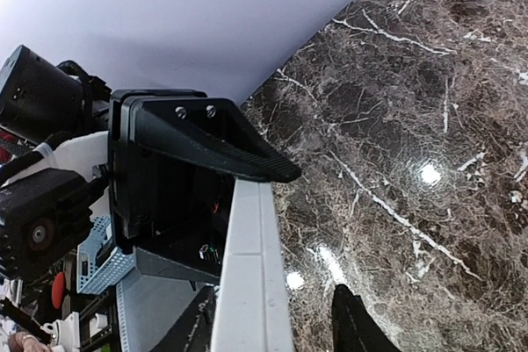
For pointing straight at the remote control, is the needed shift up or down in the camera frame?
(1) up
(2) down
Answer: 1
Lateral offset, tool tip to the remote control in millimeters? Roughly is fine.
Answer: Left 5 mm
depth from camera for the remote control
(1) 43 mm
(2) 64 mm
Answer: 2
